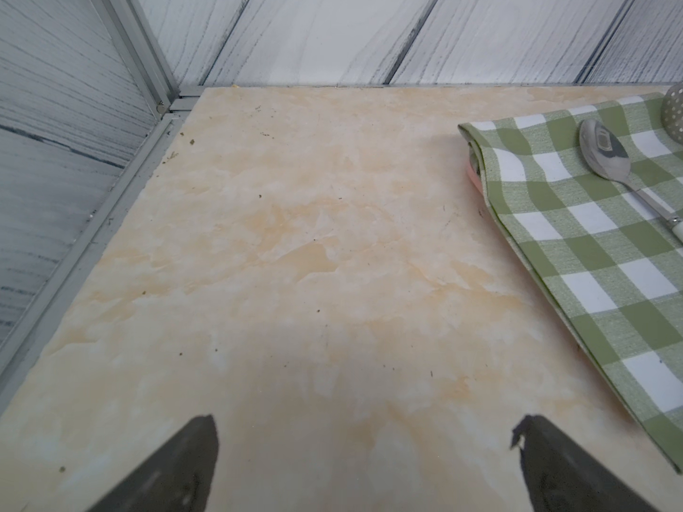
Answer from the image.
With depth held fixed, what translation aligns the gripper with the spoon near x=678, y=234? A rough figure will do. Answer: It needs 21 centimetres right and 0 centimetres up.
Check whether the cloth near x=631, y=289 sits less than 40 centimetres away from the jaw tips. Answer: Yes.
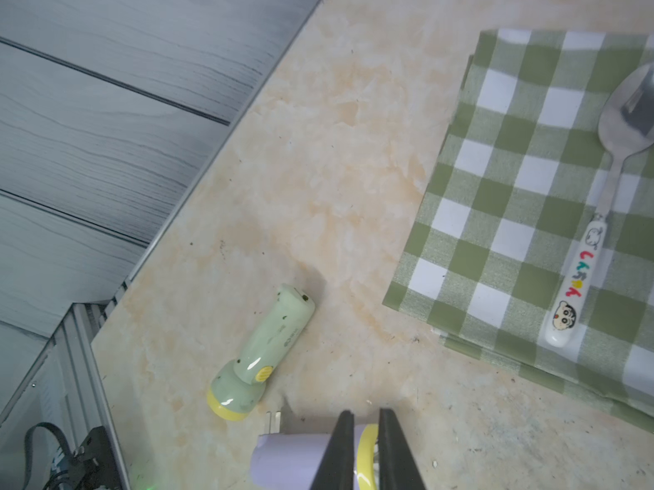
With depth held fixed, what translation aligns the gripper with the spoon near x=613, y=180? A rough figure will do. Answer: It needs 16 centimetres right and 5 centimetres up.
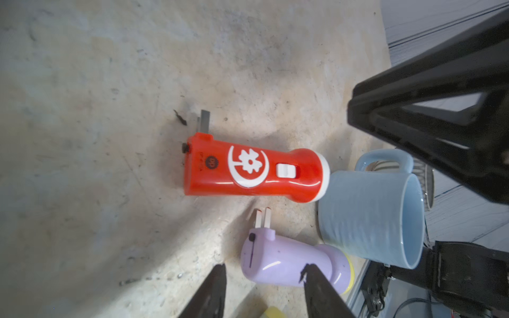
With depth held fixed, what translation aligns the gripper with the plug near x=205, y=121? A rough figure will do. Answer: It needs 4 centimetres left and 6 centimetres up.
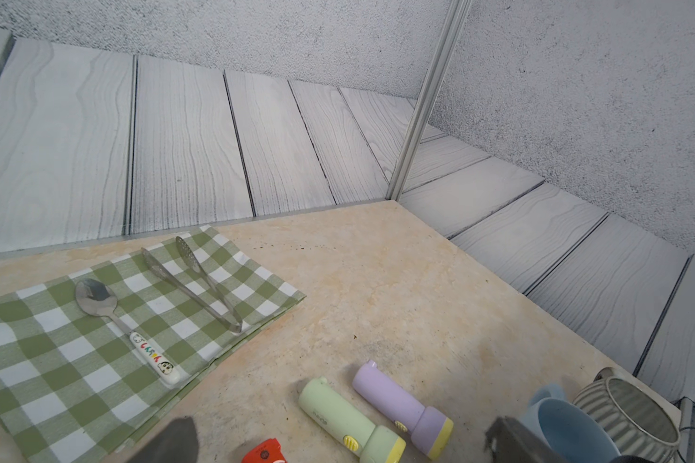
With depth held fixed, what translation aligns the gripper with the blue cup near x=569, y=432? A rough figure will do. Answer: It needs 27 centimetres right and 25 centimetres down.
